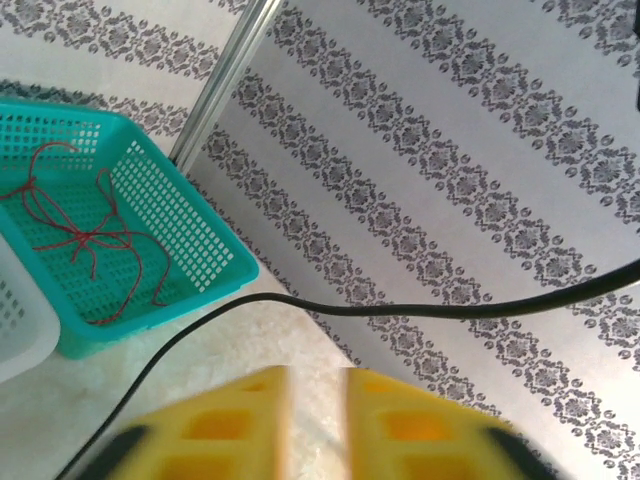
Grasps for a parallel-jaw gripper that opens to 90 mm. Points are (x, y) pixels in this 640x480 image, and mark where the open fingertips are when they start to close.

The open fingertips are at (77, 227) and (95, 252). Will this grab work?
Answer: Yes

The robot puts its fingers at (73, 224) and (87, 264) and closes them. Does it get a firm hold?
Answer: Yes

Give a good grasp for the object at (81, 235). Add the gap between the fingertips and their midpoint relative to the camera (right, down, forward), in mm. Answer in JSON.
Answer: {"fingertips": [[59, 220], [85, 257]], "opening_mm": 66, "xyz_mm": [-313, -6, 507]}

